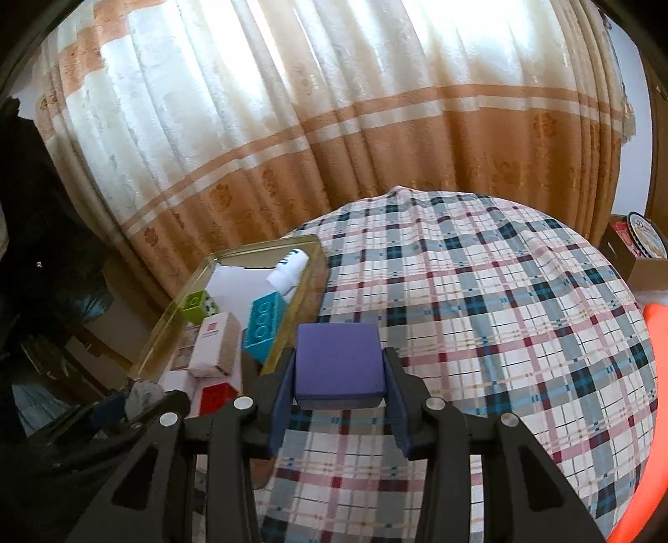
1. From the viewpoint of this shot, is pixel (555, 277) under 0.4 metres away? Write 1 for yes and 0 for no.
1
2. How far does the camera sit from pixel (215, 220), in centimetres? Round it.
Roughly 69 centimetres.
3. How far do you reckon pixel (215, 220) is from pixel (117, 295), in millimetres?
Roughly 880 millimetres.
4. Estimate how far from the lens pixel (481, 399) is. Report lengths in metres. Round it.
Roughly 0.16 metres.
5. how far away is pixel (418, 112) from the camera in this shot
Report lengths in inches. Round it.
Roughly 17 inches.
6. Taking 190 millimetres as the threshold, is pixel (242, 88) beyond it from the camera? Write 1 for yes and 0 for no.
1
